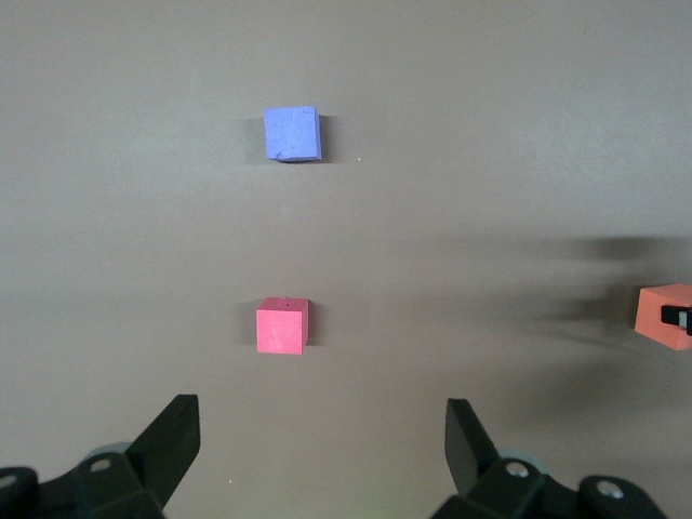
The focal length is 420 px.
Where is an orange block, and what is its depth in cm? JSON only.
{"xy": [649, 311], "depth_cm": 52.3}
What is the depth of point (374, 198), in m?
0.570
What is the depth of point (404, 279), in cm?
58.9
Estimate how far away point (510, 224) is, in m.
0.570
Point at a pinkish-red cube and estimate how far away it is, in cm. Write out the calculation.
Position in the image: (282, 325)
Endpoints: (282, 297), (282, 354)
Span in the image = 354 - 297 = 57 px
Real span: about 7.7 cm
Distance from the camera = focal length * real span / span in the image = 420 * 7.7 / 57 = 56.7 cm
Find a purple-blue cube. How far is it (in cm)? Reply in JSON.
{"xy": [293, 132], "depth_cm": 50.1}
